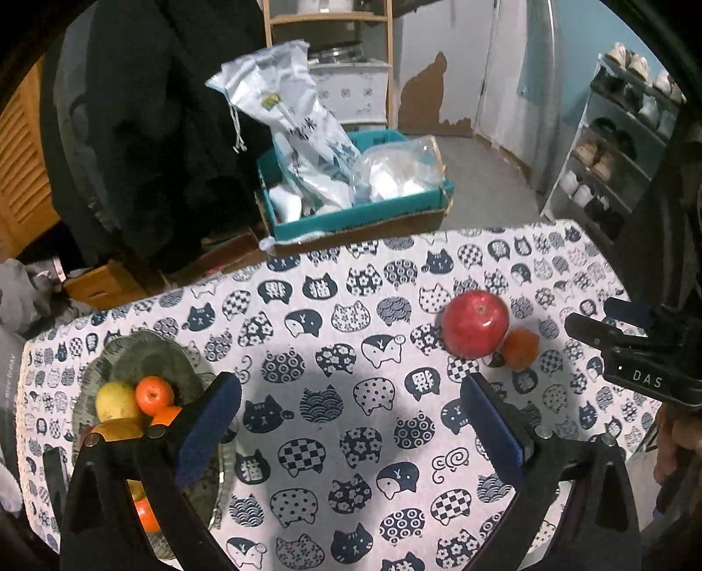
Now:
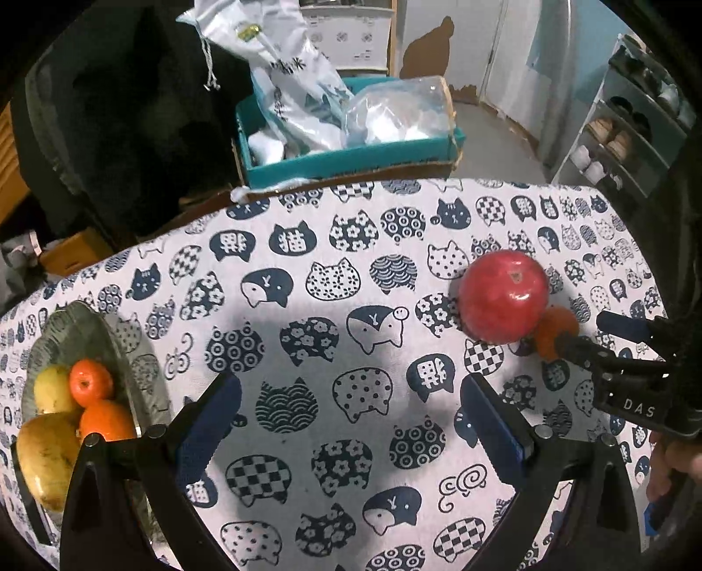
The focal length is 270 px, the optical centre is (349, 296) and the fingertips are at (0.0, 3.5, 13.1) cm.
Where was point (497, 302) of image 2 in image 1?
[467, 329]
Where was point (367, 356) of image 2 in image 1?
[376, 370]
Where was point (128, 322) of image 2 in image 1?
[186, 348]
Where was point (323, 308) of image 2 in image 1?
[344, 337]
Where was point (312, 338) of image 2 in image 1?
[338, 358]
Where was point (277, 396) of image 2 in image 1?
[314, 397]
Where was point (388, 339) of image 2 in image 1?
[390, 358]
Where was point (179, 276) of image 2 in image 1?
[232, 313]
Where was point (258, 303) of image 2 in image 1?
[298, 334]
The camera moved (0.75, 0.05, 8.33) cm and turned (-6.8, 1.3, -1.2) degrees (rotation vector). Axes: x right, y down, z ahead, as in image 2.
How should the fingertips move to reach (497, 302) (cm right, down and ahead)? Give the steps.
Same point in image 1: (467, 329)
Lens distortion: too large to triangulate
Depth by eye: about 16.2 cm
Right of the camera: about 10.0 cm
Down from the camera: about 0.4 cm
From the fingertips = (right, down, depth) - fingertips = (10.0, 0.4, 16.2) - (0.0, 3.5, 13.1) = (10.0, -3.1, 3.1) cm
If I closed now, would that point be between the fingertips? no
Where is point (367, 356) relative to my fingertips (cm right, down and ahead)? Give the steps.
Same point in image 1: (376, 370)
Lens distortion: too large to triangulate
Depth by eye: about 18.4 cm
Right of the camera = (x - centre x) * depth / focal length = (367 - 349) * 18.4 / 270 = 1.2 cm
Down from the camera = (y - centre y) * depth / focal length = (356 - 296) * 18.4 / 270 = 4.1 cm
From the fingertips = (right, down, depth) - fingertips = (1.2, 4.1, 18.4) - (0.0, 3.5, 13.1) = (1.2, 0.6, 5.3) cm
If I closed now, would that point be between the fingertips? no
